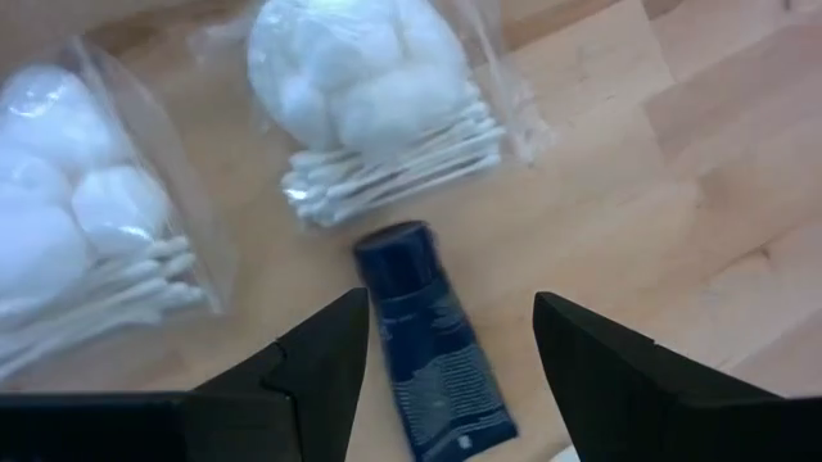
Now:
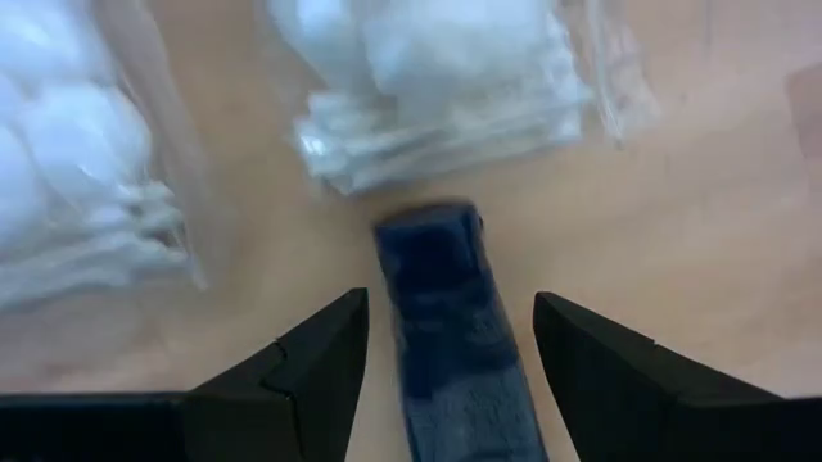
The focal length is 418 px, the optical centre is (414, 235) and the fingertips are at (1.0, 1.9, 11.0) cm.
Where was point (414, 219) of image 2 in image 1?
[383, 239]
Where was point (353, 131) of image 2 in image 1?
[328, 178]
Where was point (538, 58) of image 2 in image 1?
[461, 111]
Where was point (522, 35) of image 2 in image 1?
[446, 97]
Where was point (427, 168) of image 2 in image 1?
[388, 199]
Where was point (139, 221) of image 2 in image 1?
[166, 268]
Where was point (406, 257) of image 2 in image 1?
[380, 269]
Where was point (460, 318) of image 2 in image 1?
[426, 311]
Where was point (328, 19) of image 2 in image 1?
[304, 103]
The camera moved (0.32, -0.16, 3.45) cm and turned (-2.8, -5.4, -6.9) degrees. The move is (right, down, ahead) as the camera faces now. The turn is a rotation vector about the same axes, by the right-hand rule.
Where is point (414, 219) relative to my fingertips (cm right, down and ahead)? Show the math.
Same point in image 1: (383, 239)
Lens distortion: small
With the camera's turn undone = (383, 239) rotated by (2.8, 5.4, 6.9) degrees = (423, 217)
Shift in x = 423 − 414 = 9 px, too small to triangulate
Depth by eye ≈ 11.1 cm
Right of the camera = (x − centre x) × depth / focal length = (414 − 414) × 11.1 / 418 = 0.0 cm
Down from the camera = (y − centre y) × depth / focal length = (219 − 235) × 11.1 / 418 = -0.4 cm
Offset = (right, down, depth) − fingertips = (0.0, -0.4, 11.1) − (1.0, 1.9, 11.0) = (-1.0, -2.3, 0.1) cm
Between the fingers? no
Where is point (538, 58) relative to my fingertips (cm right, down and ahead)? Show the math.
Same point in image 1: (461, 111)
Lens distortion: small
With the camera's turn undone = (461, 111) rotated by (2.8, 5.4, 6.9) degrees = (519, 95)
Shift in y = 95 − 58 = 37 px
Pixels from centre = 95 − 235 = -140 px
Depth = (focal length × move down − pixels from centre × move ahead) / shift = (418 × (-0.16) − (-140) × 3.45) / 37 = (-66.88 − (-483)) / 37 = 416.12 / 37 = 11.2 cm
Right of the camera = (x − centre x) × depth / focal length = (538 − 414) × 11.2 / 418 = 3.3 cm
Down from the camera = (y − centre y) × depth / focal length = (58 − 235) × 11.2 / 418 = -4.7 cm
Offset = (right, down, depth) − fingertips = (3.3, -4.7, 11.2) − (1.0, 1.9, 11.0) = (2.3, -6.6, 0.2) cm
Between the fingers? no
